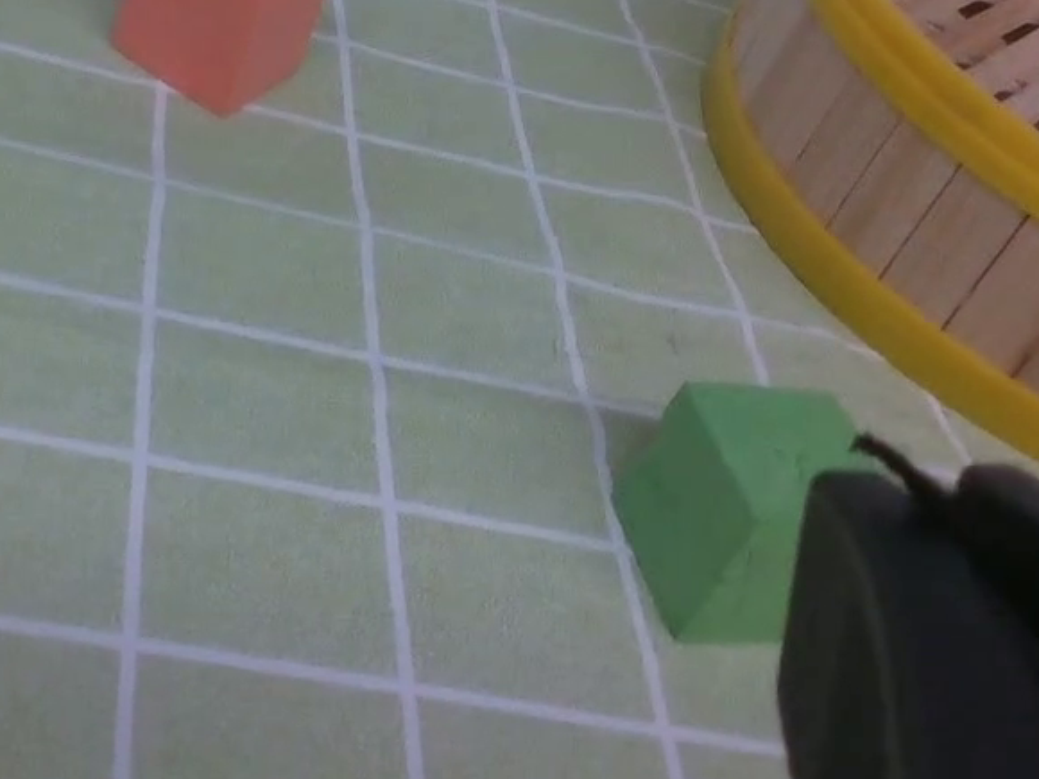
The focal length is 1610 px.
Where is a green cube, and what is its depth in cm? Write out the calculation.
Position in the image: (728, 522)
Endpoints: (660, 619), (796, 390)
Size in the image = √((796 − 660)² + (619 − 390)²) = 266 px
Real size ≈ 5.2 cm
Depth = focal length × real size / size in the image = 1610 × 5.2 / 266 = 31.5 cm
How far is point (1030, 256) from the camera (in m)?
0.37
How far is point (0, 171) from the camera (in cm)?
34.8
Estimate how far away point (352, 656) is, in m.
0.28
